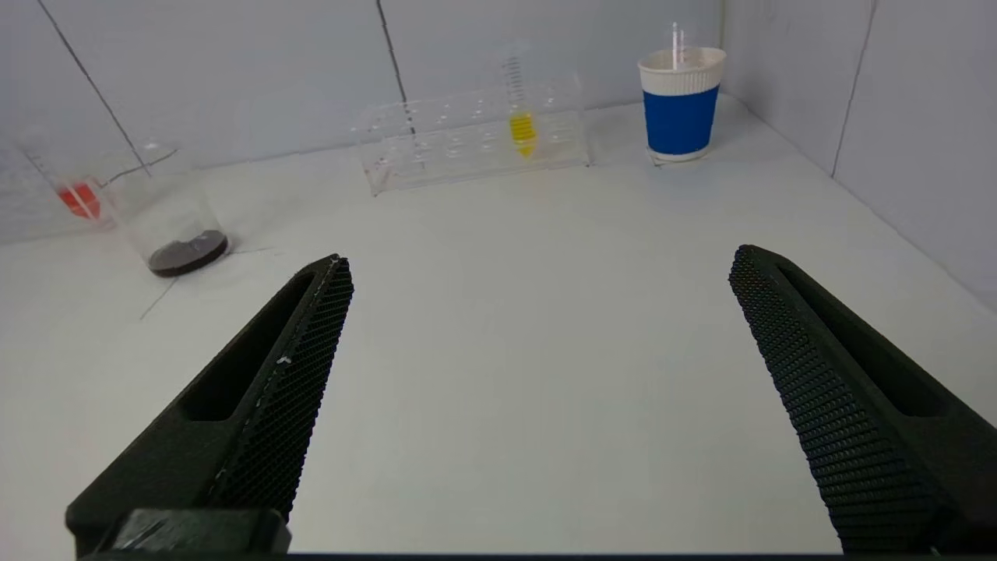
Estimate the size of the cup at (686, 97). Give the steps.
Physical span ≈ 10.2 cm
Edge pixels: (681, 51), (693, 158)
Span in pixels = √((693 − 681)² + (158 − 51)²) = 108 px
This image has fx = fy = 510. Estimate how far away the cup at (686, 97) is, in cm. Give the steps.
Distance from the camera = focal length × physical span / span in pixels = 510 × 10.2 / 108 = 48.2 cm
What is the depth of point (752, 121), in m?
0.551
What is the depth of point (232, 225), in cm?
54.9
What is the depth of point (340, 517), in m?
0.248
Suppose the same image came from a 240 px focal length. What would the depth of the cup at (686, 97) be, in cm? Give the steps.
Distance from the camera = focal length × physical span / span in pixels = 240 × 10.2 / 108 = 22.7 cm
